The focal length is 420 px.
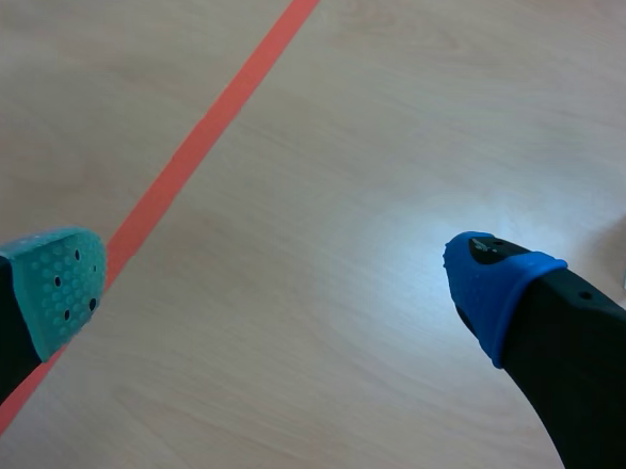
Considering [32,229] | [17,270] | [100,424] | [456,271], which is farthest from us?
[32,229]

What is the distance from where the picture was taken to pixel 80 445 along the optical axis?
0.746 ft

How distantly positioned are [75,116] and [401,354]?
0.287 metres

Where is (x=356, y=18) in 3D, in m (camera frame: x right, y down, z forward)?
(0.036, -0.180, 0.346)

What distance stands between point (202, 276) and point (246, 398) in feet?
0.259

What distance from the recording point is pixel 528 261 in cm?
8.3

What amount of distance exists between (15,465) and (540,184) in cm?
36.2

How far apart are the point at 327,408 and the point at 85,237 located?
0.177m

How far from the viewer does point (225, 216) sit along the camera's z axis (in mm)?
279

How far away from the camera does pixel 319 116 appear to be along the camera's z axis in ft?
1.013

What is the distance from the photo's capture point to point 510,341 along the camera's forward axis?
0.294 ft

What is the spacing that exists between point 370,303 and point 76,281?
186 mm

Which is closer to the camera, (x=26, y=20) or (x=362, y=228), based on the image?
(x=362, y=228)

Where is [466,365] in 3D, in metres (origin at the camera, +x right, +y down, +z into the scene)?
(0.090, 0.076, 0.242)

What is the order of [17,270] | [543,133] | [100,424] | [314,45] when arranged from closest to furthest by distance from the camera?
1. [17,270]
2. [100,424]
3. [543,133]
4. [314,45]

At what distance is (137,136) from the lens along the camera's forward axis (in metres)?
0.303

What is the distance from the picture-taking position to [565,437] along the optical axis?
0.074 m

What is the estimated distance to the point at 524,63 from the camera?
0.327 metres

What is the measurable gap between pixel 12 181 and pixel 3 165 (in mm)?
16

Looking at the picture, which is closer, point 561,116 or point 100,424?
point 100,424

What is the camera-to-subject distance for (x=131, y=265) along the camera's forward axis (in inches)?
10.48

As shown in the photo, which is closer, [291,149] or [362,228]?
[362,228]

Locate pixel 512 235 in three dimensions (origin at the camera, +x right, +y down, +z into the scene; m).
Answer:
(0.131, 0.000, 0.272)
